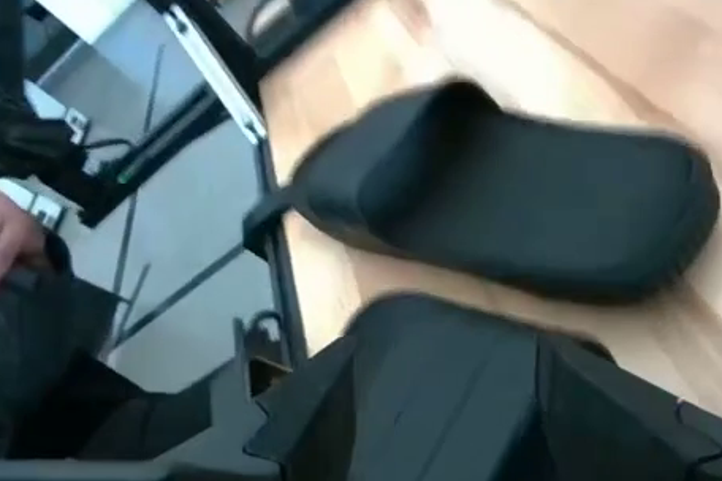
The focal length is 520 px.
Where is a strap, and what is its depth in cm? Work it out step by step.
Position in the image: (262, 220)
Opposite edges: (247, 249), (281, 189)
Size in the image = √((281 − 247)² + (249 − 189)²) = 69 px
Real size ≈ 5.4 cm
Depth = focal length × real size ÷ size in the image = 520 × 5.4 ÷ 69 = 40.7 cm
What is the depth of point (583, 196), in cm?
21.3
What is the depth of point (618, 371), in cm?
8.5
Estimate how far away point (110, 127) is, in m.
3.429
